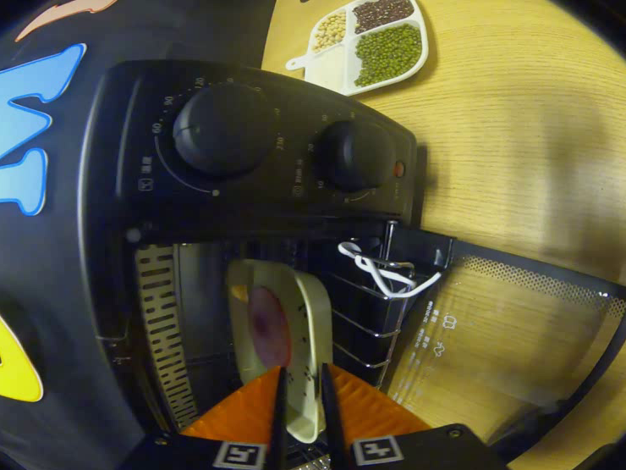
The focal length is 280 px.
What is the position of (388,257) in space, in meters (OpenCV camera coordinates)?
(0.044, 0.014, 0.152)

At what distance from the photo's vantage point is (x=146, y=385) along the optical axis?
0.09m

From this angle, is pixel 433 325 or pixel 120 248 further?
pixel 433 325

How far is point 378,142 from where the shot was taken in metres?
0.12

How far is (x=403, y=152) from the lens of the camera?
0.15 metres

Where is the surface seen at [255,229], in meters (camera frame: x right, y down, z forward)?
(-0.023, -0.003, 0.106)

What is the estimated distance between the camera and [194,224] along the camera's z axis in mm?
89

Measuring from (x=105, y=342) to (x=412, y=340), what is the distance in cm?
18.6

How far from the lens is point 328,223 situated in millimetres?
128

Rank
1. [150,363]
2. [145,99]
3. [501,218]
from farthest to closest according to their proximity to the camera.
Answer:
[501,218] → [150,363] → [145,99]

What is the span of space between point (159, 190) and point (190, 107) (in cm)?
3.2

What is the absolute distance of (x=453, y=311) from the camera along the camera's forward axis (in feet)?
0.50

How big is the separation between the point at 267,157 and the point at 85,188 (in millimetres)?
67

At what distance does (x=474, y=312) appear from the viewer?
0.459ft

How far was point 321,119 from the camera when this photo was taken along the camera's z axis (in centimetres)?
11.1

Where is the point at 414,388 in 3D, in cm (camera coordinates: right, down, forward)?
(8.1, 13.0, 16.6)

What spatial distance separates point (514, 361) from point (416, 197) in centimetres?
14.0

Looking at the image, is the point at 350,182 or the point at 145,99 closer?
the point at 145,99

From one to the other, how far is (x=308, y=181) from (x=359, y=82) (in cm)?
15.2

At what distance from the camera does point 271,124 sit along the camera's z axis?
88 millimetres

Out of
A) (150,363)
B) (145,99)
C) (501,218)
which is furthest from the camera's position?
(501,218)

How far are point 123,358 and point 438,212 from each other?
196mm
